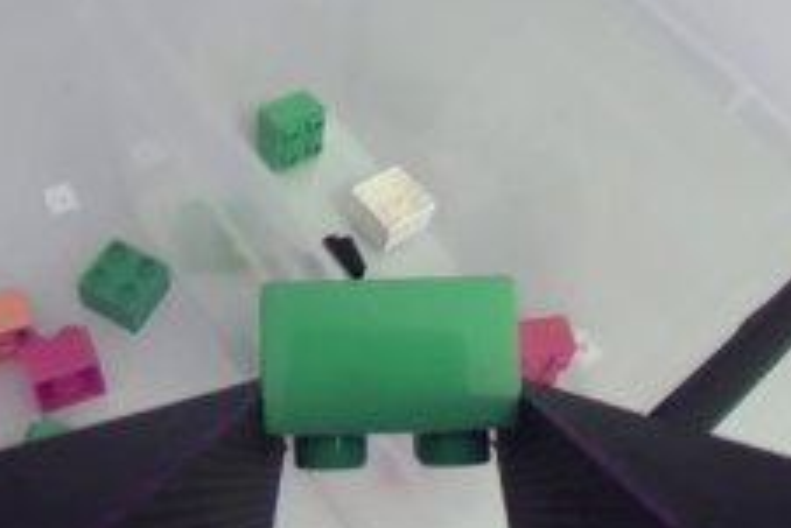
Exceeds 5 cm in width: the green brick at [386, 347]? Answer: no
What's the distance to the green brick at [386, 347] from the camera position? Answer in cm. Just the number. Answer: 9.6
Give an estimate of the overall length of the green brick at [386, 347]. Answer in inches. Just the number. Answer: 1.3
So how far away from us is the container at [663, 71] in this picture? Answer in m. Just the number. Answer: 0.294
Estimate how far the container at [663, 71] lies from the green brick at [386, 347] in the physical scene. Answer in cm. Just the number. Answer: 23.2
